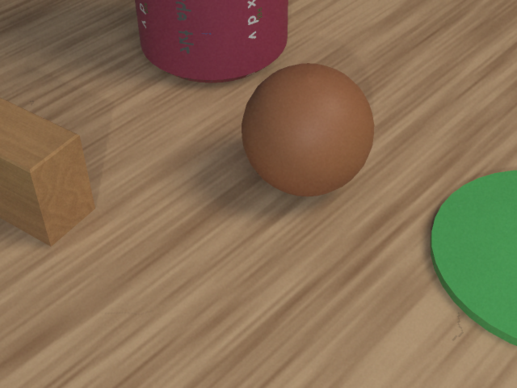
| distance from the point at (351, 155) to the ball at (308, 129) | 21 mm |
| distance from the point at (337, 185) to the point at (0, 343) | 140 mm |
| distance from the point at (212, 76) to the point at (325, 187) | 104 mm |
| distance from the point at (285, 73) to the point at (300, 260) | 74 mm |
